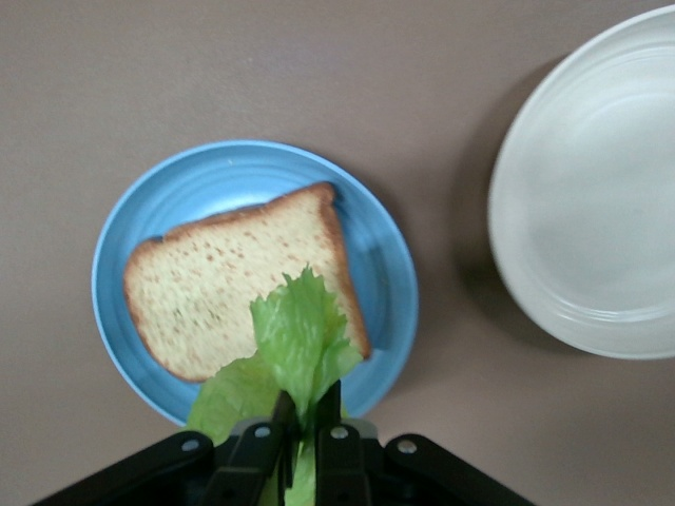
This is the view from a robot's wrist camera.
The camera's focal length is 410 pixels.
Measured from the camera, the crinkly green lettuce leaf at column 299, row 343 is 14.8 cm away.
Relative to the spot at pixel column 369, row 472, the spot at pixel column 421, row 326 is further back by 17.5 cm.
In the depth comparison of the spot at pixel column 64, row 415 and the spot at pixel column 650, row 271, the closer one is the spot at pixel column 650, row 271.
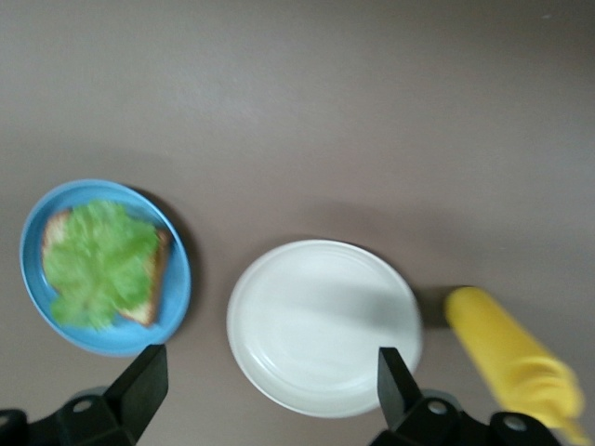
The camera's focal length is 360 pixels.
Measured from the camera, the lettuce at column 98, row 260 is 37.5 cm away.
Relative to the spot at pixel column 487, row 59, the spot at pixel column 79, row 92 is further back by 5.4 cm.
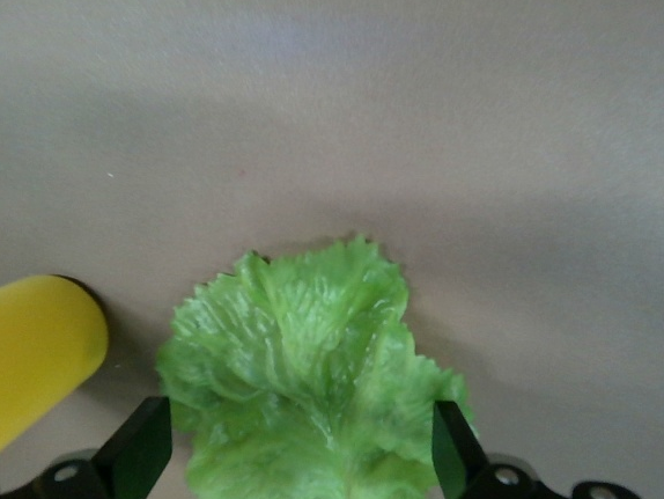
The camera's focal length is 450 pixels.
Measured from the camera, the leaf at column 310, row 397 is 17.0 cm away.
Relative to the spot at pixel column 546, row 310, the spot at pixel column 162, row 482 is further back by 3.8 cm.
